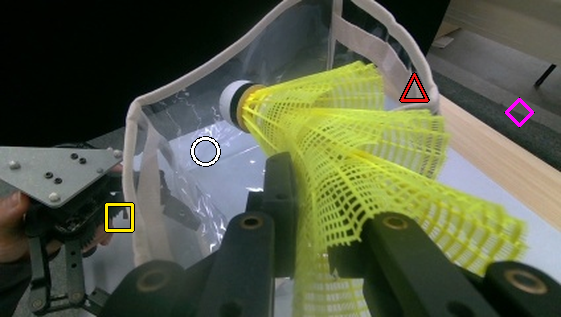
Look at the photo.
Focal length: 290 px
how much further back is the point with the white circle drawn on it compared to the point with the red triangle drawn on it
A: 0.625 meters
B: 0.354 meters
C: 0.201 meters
C
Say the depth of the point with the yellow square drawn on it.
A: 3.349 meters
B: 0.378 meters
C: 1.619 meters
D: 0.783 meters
B
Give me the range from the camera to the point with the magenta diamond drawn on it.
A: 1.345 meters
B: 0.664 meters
A
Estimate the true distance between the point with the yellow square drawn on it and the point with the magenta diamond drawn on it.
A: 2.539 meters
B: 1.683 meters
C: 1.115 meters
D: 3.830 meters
B
